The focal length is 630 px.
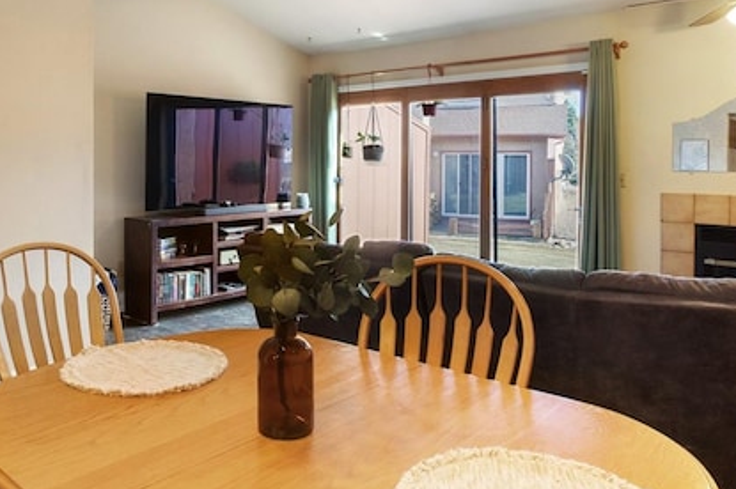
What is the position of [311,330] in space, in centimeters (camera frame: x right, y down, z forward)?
(-27, 41, 304)

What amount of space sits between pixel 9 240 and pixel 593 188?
3.94 metres

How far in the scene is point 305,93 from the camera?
6.73 meters

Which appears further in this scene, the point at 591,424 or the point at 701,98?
the point at 701,98

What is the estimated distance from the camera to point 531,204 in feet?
18.3

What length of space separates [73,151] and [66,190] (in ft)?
0.76

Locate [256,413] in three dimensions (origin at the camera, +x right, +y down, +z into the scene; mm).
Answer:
(-211, 322, 1213)

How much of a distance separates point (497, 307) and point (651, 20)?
3546mm

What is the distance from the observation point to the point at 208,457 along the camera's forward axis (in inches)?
40.8

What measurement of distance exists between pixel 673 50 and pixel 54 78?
4161 mm

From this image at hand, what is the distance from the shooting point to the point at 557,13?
4999 mm

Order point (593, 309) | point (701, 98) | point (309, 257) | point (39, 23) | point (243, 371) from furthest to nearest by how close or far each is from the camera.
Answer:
1. point (701, 98)
2. point (39, 23)
3. point (593, 309)
4. point (243, 371)
5. point (309, 257)

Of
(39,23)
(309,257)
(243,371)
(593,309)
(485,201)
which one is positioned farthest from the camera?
(485,201)

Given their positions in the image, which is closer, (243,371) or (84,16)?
(243,371)

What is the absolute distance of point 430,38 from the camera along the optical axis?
5.82 m

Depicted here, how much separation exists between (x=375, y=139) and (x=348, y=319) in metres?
3.74

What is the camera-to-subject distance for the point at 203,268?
17.8ft

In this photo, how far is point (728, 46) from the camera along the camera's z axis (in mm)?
4390

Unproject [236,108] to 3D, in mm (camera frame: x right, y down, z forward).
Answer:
(-1133, -1179, 5571)

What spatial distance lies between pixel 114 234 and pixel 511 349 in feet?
14.6

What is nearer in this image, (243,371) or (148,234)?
(243,371)

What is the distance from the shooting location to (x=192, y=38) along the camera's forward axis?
220 inches

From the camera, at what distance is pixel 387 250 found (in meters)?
2.69
